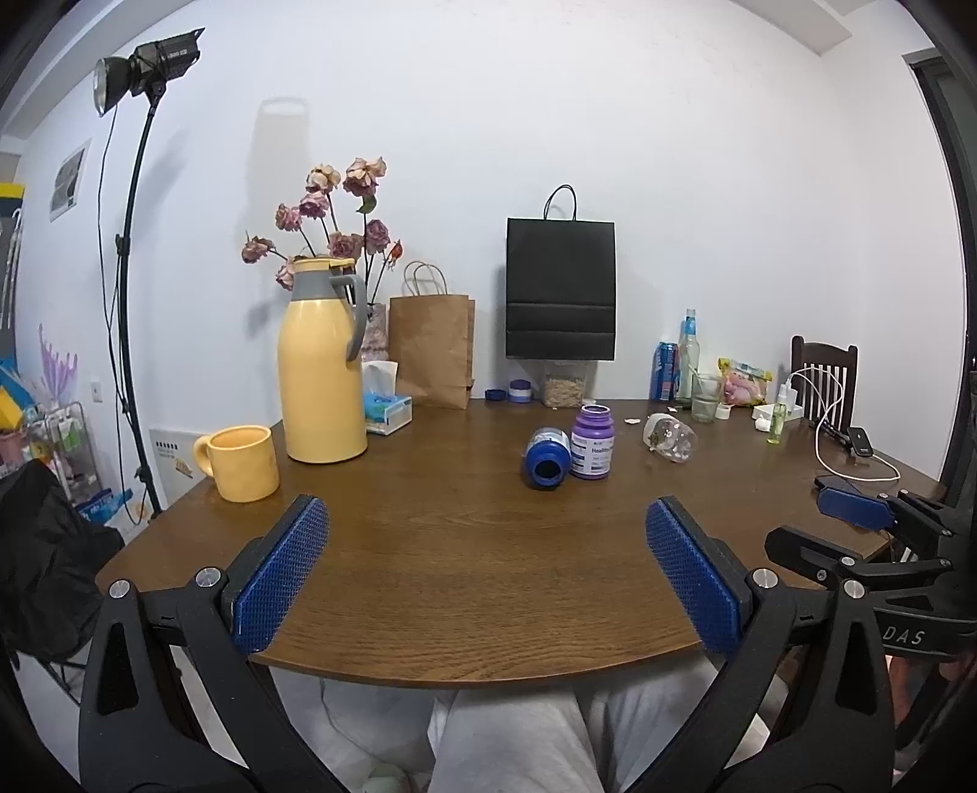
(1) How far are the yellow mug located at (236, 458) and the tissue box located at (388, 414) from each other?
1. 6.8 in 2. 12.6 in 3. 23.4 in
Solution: 2
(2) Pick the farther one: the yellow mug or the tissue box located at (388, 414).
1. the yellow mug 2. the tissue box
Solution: 2
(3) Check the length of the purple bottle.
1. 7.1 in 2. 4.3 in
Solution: 2
